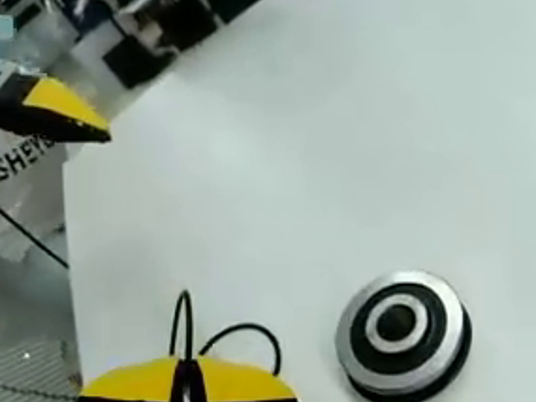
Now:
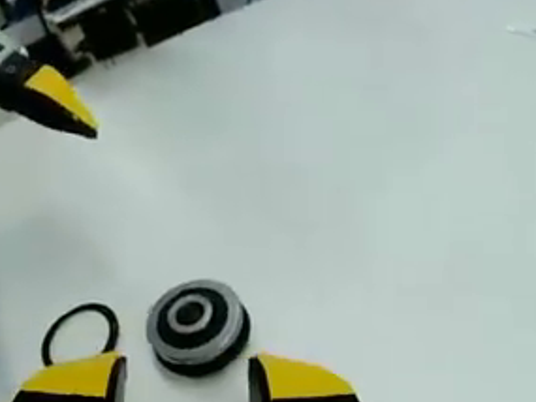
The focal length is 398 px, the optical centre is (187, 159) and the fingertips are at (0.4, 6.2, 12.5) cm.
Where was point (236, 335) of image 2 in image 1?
[458, 346]
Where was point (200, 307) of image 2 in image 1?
[410, 312]
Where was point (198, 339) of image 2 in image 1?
[411, 357]
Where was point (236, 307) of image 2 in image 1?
[456, 308]
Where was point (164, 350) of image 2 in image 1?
[360, 373]
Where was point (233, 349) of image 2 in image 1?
[454, 365]
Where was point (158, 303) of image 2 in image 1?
[348, 312]
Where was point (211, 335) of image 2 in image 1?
[429, 351]
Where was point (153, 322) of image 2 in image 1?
[344, 337]
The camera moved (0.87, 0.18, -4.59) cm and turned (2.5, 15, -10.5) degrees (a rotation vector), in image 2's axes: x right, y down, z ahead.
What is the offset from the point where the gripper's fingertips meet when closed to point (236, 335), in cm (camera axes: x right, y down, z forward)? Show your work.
Match in image 1: (458, 346)
Lens distortion: too large to triangulate
Depth by eye ≈ 14.6 cm
Right of the camera ≈ 1.9 cm
Down from the camera ≈ 7.0 cm
Offset = (right, down, depth) - fingertips = (1.9, 7.0, 14.6) - (0.4, 6.2, 12.5) = (1.5, 0.8, 2.1) cm
If I closed now, would that point be between the fingertips? no
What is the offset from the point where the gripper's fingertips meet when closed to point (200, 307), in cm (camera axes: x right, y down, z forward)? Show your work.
Match in image 1: (410, 312)
Lens distortion: too large to triangulate
Depth by eye ≈ 16.0 cm
Right of the camera ≈ 0.5 cm
Down from the camera ≈ 6.2 cm
Offset = (right, down, depth) - fingertips = (0.5, 6.2, 16.0) - (0.4, 6.2, 12.5) = (0.1, 0.0, 3.5) cm
If I closed now, would that point be between the fingertips? no
